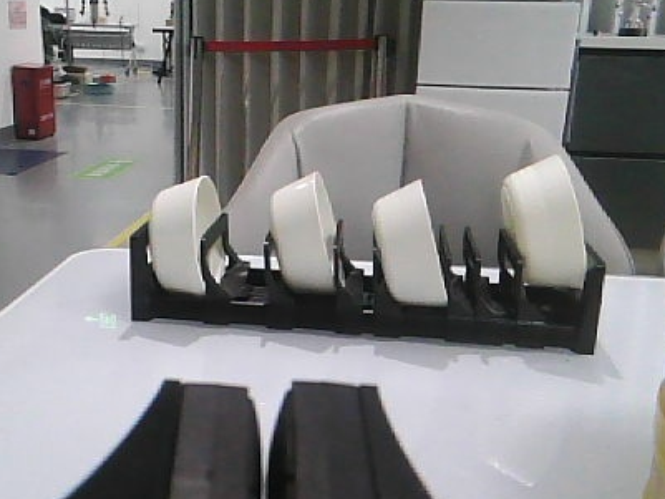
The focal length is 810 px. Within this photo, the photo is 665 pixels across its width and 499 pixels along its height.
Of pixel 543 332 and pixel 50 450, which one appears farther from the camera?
pixel 543 332

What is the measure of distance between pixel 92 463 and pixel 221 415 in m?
0.423

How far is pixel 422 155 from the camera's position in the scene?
1046mm

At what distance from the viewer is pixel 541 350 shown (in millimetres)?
701

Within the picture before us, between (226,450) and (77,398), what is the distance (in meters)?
0.511

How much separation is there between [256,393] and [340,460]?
50.0 cm

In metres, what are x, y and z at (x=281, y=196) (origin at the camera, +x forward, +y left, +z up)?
(0.727, 0.046, 0.048)

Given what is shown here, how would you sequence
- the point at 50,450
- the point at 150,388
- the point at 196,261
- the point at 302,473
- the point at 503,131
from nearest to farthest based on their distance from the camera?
the point at 302,473, the point at 50,450, the point at 150,388, the point at 196,261, the point at 503,131

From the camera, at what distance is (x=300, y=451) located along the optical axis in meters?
0.100

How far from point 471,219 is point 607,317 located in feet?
0.879

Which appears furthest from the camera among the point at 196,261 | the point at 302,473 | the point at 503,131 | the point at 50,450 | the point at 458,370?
the point at 503,131

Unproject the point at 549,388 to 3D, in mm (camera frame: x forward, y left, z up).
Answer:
(630, -163, -105)

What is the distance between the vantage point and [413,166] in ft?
3.436

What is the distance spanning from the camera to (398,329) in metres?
0.703

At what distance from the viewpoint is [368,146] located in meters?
1.044

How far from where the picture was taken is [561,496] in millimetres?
492

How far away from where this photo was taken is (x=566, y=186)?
681 mm

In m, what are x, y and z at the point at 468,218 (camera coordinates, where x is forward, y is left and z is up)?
(1.019, -0.166, 0.039)

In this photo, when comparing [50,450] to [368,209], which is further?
[368,209]

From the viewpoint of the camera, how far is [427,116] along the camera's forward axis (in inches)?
41.40

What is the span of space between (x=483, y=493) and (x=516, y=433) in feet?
0.274

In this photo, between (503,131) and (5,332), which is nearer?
(5,332)

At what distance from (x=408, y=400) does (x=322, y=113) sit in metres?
0.535
